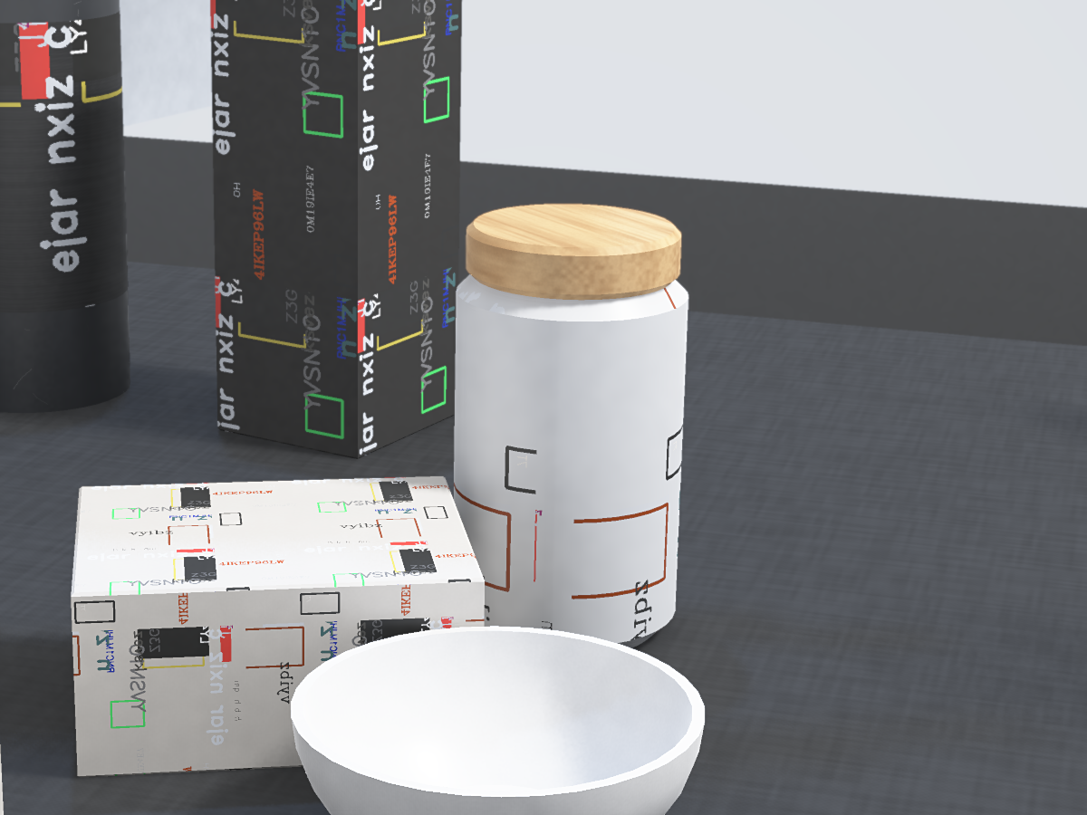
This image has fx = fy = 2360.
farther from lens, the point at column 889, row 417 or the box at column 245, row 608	the point at column 889, row 417
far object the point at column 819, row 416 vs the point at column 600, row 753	the point at column 819, row 416
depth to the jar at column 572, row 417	0.664 meters
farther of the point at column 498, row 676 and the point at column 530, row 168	the point at column 530, row 168
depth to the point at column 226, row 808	0.594 meters
